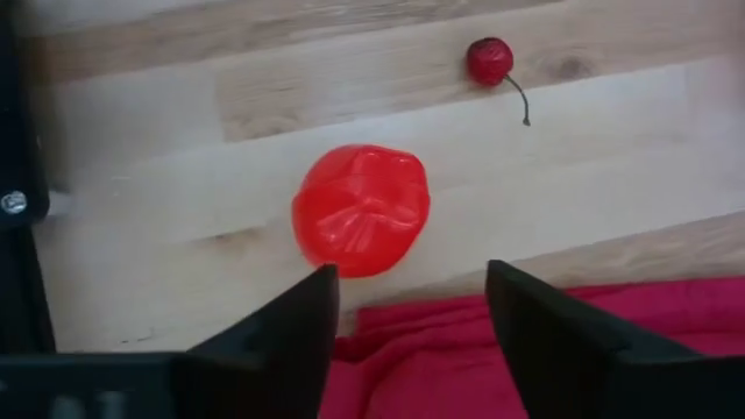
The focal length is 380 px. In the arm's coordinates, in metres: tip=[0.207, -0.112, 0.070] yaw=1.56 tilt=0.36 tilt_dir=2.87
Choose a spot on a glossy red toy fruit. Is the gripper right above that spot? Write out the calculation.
Glossy red toy fruit: pixel (361, 203)
Going straight down, the gripper lands at: (393, 262)
Error right in the image ≈ -0.013 m
Error up in the image ≈ 0.023 m
Image right, in the arm's axes = (cos(yaw), sin(yaw)) = (cos(1.56), sin(1.56)) = (0.011, 1.000)
Image up, in the arm's axes = (-sin(yaw), cos(yaw)) = (-1.000, 0.011)
Move = error right × image right + error up × image up = -0.013 × (0.011, 1.000) + 0.023 × (-1.000, 0.011) = (-0.023, -0.013) m
Goal = tip + move = (0.207, -0.112) + (-0.023, -0.013) = (0.184, -0.125) m
Distance to move = √((-0.023)² + (-0.013)²) = 0.026 m
Lined up (within 0.02 m)? 0.026 ≥ 0.02, so no
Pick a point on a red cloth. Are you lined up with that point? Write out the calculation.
Red cloth: pixel (417, 367)
Going straight down, the gripper lands at: (393, 262)
Error right in the image ≈ 0.016 m
Error up in the image ≈ -0.055 m
Image right, in the arm's axes = (cos(yaw), sin(yaw)) = (cos(1.56), sin(1.56)) = (0.011, 1.000)
Image up, in the arm's axes = (-sin(yaw), cos(yaw)) = (-1.000, 0.011)
Move = error right × image right + error up × image up = 0.016 × (0.011, 1.000) + (-0.055) × (-1.000, 0.011) = (0.055, 0.015) m
Goal = tip + move = (0.207, -0.112) + (0.055, 0.015) = (0.262, -0.097) m
Distance to move = √(0.055² + 0.015²) = 0.057 m
Lined up (within 0.02 m)? 0.057 ≥ 0.02, so no
